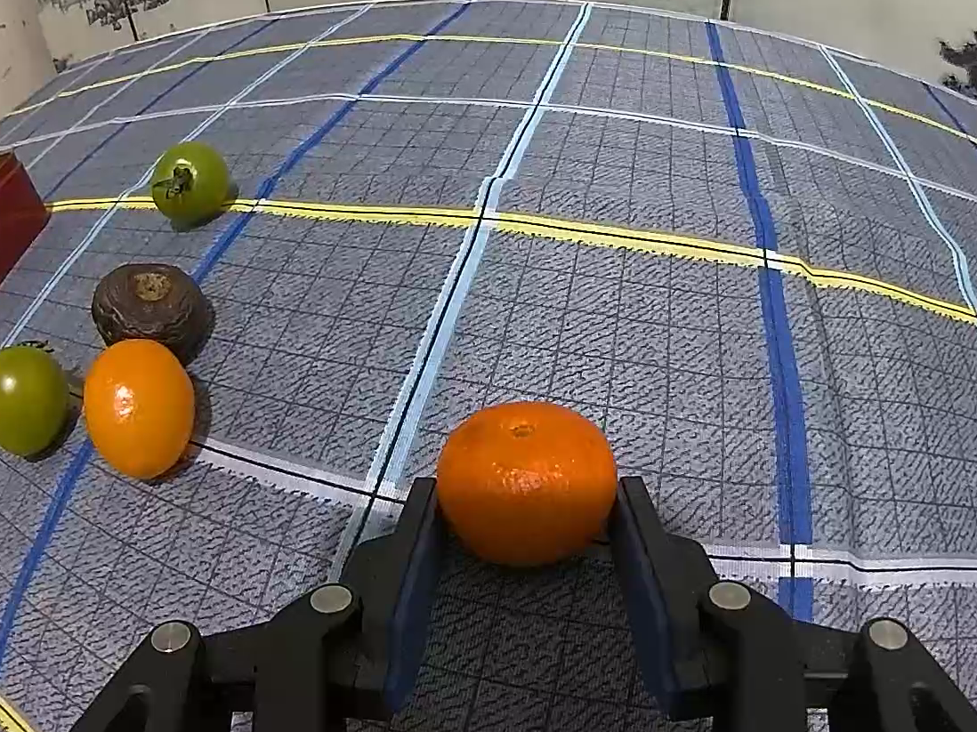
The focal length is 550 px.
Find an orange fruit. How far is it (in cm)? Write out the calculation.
Pixel: (525, 470)
Edges: (437, 484), (616, 484)
Apparent size = 616 - 437 = 179 px
Physical size ≈ 3.6 cm
Depth = focal length * physical size / apparent size = 550 * 3.6 / 179 = 11.1 cm
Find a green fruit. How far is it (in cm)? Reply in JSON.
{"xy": [189, 177], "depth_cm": 18.9}
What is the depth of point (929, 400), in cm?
14.3
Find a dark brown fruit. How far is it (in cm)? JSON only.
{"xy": [139, 301], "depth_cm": 14.2}
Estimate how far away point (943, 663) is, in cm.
9.1
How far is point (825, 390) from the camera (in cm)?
14.7
